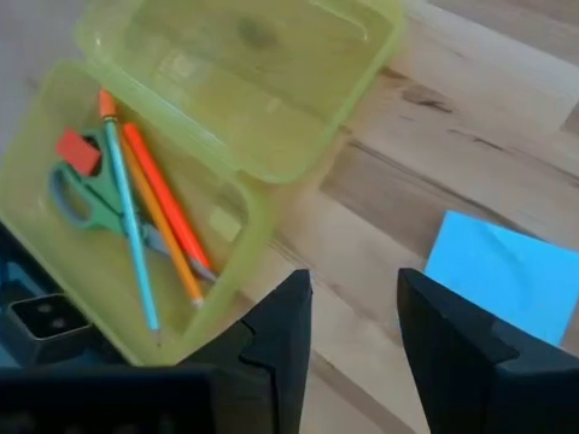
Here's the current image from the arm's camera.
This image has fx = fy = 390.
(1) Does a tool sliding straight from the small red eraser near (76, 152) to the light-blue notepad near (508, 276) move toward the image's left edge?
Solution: No
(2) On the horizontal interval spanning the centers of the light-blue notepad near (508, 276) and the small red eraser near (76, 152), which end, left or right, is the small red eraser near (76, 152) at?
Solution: Left
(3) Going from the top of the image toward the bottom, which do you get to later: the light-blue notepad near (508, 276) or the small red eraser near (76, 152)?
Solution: The light-blue notepad
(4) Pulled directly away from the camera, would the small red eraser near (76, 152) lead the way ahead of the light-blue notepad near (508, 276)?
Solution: Yes
